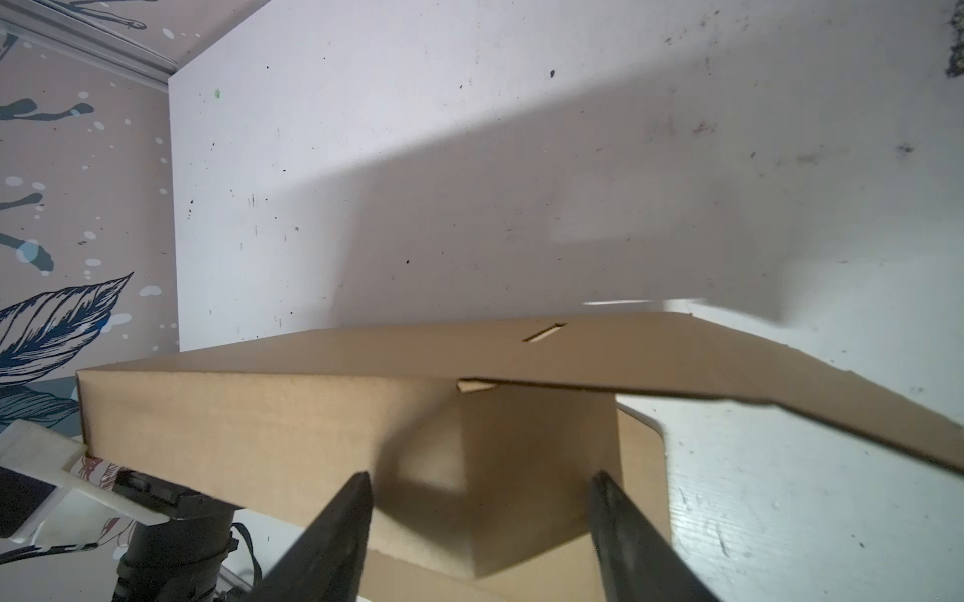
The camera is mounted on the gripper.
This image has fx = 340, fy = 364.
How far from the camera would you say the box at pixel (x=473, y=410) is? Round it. 0.08 m.
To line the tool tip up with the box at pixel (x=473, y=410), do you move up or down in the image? Up.
